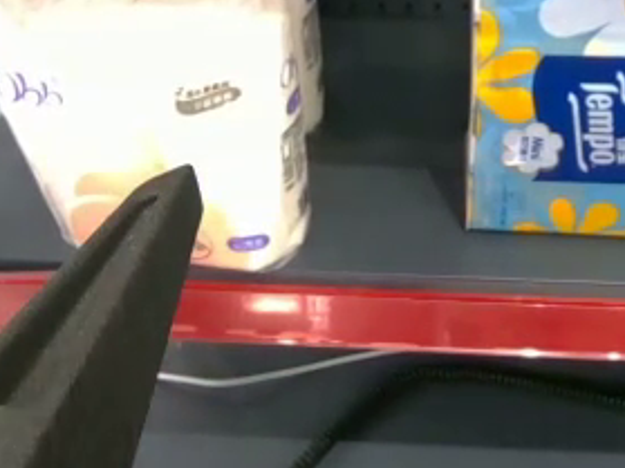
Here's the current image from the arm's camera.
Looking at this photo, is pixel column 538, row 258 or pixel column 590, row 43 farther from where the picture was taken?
Pixel column 538, row 258.

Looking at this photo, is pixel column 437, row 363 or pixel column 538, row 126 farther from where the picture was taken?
Pixel column 437, row 363.

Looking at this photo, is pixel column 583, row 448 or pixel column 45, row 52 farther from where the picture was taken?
Pixel column 583, row 448.

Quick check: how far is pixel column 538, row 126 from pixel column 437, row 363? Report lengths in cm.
50.0 centimetres.

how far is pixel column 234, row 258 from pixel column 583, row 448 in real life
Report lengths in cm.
49.8 centimetres.

